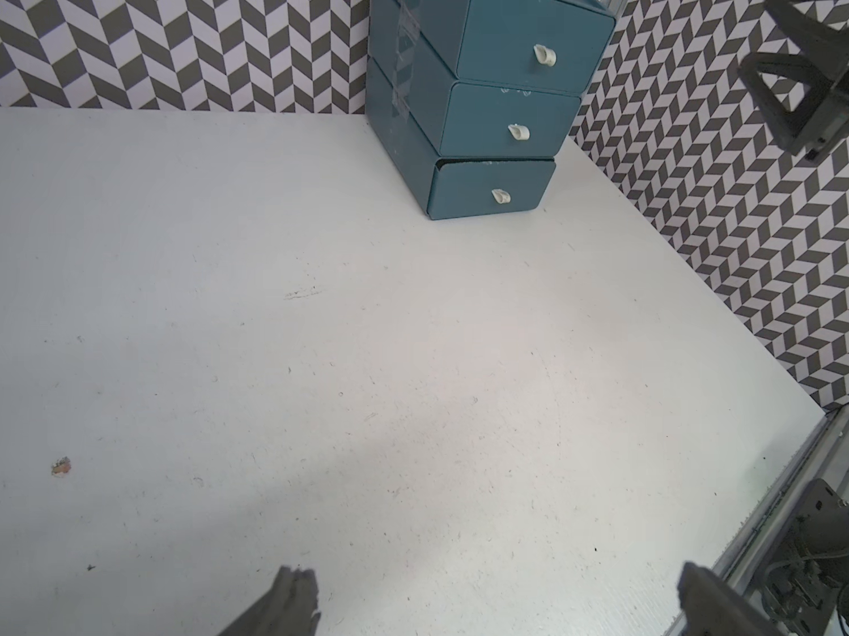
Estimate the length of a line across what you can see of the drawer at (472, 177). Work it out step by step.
True size ~ 26.6 cm
Edge pixels: (369, 120), (529, 209)
Apparent size = sqrt((529 - 369)**2 + (209 - 120)**2) = 183 px
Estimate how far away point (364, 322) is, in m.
0.391
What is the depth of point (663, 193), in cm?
73.0
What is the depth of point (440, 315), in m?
0.428
